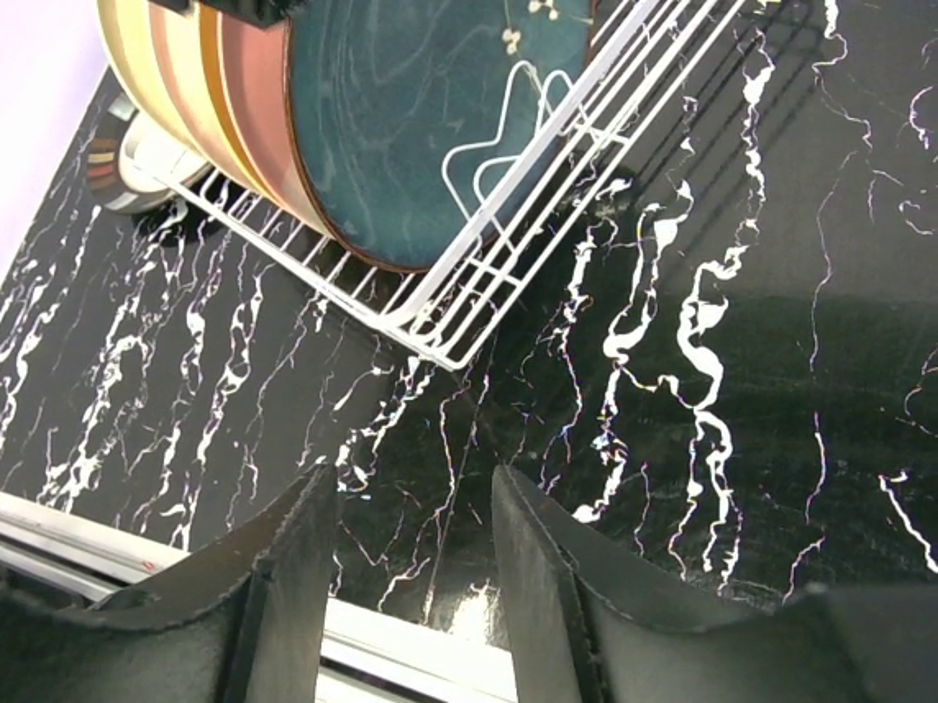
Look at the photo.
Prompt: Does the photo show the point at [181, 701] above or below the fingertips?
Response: Below

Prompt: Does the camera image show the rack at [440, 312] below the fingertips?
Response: No

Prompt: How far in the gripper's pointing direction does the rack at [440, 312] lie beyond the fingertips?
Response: ~23.9 cm

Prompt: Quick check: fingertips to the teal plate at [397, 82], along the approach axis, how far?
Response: ~24.7 cm

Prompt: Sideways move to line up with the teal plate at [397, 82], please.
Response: 0.8 cm to the left

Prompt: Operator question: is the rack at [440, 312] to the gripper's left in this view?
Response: No

